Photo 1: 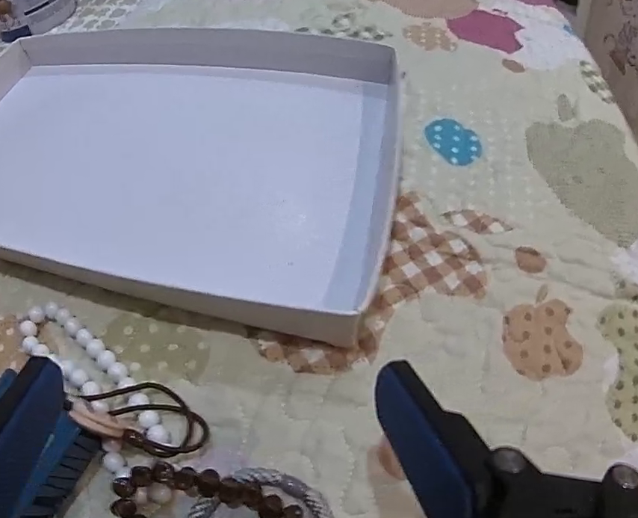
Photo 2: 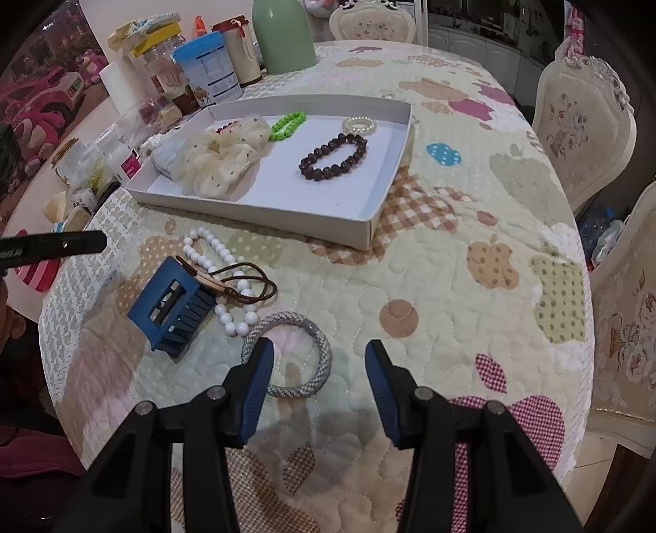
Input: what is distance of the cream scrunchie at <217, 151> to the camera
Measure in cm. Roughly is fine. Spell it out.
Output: twenty-four centimetres
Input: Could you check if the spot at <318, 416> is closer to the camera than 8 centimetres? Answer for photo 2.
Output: no
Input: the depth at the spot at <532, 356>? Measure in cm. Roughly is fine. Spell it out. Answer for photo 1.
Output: twenty-one centimetres
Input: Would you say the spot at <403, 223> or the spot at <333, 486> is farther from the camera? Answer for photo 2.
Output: the spot at <403, 223>
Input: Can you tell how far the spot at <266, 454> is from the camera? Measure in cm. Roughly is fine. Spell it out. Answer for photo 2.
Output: thirteen centimetres
